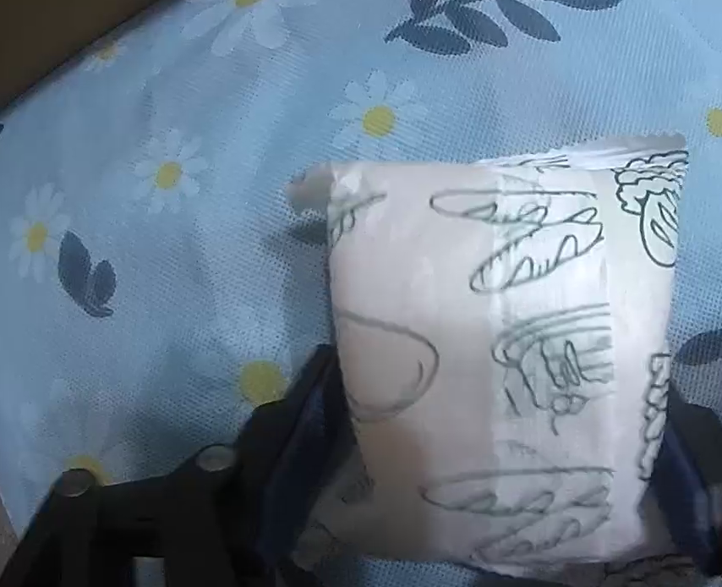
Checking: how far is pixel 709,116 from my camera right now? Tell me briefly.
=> From the lens, pixel 709,116 is about 11.2 cm away.
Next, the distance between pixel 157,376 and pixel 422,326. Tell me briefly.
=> The estimated distance from pixel 422,326 to pixel 157,376 is 8.4 cm.
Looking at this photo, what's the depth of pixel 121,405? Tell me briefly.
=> From the viewpoint of this photo, pixel 121,405 is 13.5 cm away.
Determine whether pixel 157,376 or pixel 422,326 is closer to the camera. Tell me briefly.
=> Between pixel 422,326 and pixel 157,376, the nearer to the camera turns out to be pixel 422,326.
